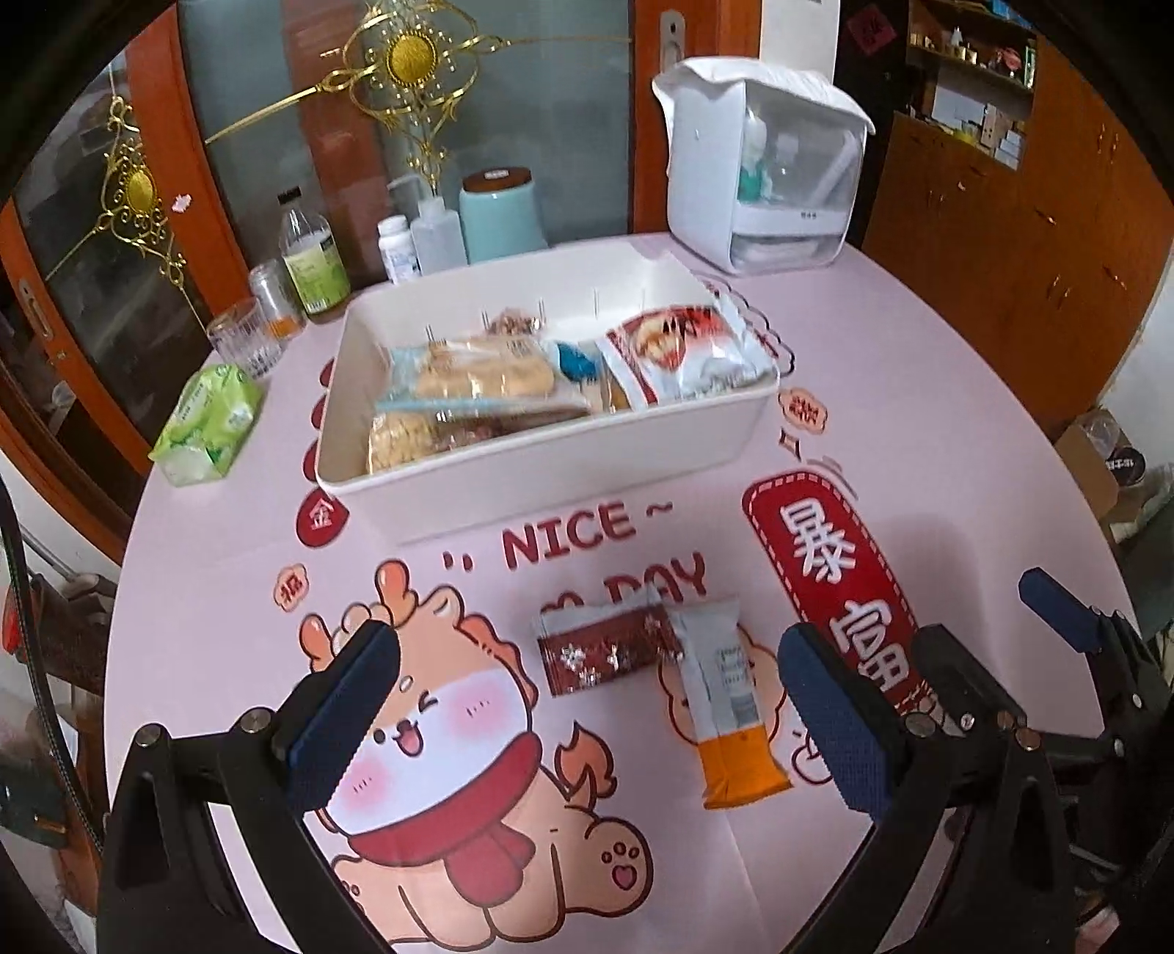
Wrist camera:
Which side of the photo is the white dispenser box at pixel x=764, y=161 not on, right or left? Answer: left
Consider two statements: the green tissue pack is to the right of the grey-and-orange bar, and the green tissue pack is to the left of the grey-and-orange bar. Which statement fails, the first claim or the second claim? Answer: the first claim
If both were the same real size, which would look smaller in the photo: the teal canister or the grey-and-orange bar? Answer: the teal canister
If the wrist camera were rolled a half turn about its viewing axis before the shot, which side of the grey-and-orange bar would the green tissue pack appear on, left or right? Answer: right
